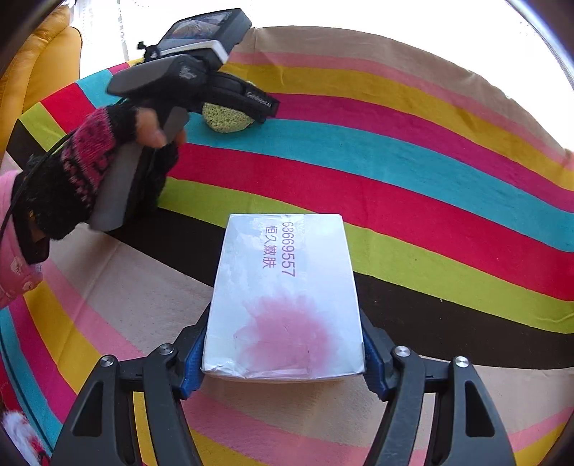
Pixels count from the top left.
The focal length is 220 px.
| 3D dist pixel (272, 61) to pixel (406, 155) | 227 mm |
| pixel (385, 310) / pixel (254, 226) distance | 93 mm |
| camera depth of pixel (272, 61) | 233 mm |
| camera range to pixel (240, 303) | 91 mm |
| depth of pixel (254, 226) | 116 mm |
